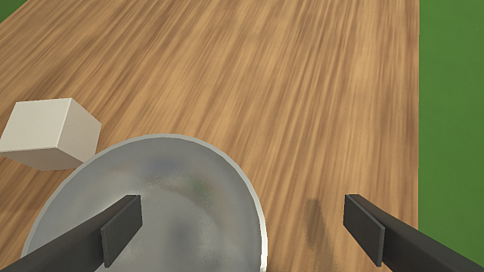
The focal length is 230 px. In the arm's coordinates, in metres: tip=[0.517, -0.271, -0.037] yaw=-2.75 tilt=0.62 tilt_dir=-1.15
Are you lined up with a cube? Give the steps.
Cube: pixel (50, 134)
Where the gripper would land if lowered straight down: (243, 216)
Error right in the image ≈ -0.128 m
Error up in the image ≈ 0.050 m
Image right, in the arm's axes = (cos(yaw), sin(yaw)) = (cos(-2.75), sin(-2.75)) = (-0.924, -0.382)
Image up, in the arm's axes = (-sin(yaw), cos(yaw)) = (0.382, -0.924)
Move = error right * image right + error up * image up = -0.128 * (-0.924, -0.382) + 0.050 * (0.382, -0.924) = (0.137, 0.003) m
Target = tip + move = (0.517, -0.271) + (0.137, 0.003) = (0.654, -0.268) m
Length of the move = sqrt(0.137^2 + 0.003^2) = 0.137 m
Lined up (within 0.02 m)? 0.137 >= 0.02, so no
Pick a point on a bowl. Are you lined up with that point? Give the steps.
Bowl: pixel (177, 206)
Where the gripper would land if lowered straight down: (243, 216)
Error right in the image ≈ -0.047 m
Error up in the image ≈ 0.009 m
Image right, in the arm's axes = (cos(yaw), sin(yaw)) = (cos(-2.75), sin(-2.75)) = (-0.924, -0.382)
Image up, in the arm's axes = (-sin(yaw), cos(yaw)) = (0.382, -0.924)
Move = error right * image right + error up * image up = -0.047 * (-0.924, -0.382) + 0.009 * (0.382, -0.924) = (0.047, 0.010) m
Target = tip + move = (0.517, -0.271) + (0.047, 0.010) = (0.564, -0.261) m
Length of the move = sqrt(0.047^2 + 0.010^2) = 0.048 m
Lined up (within 0.02 m)? 0.048 >= 0.02, so no
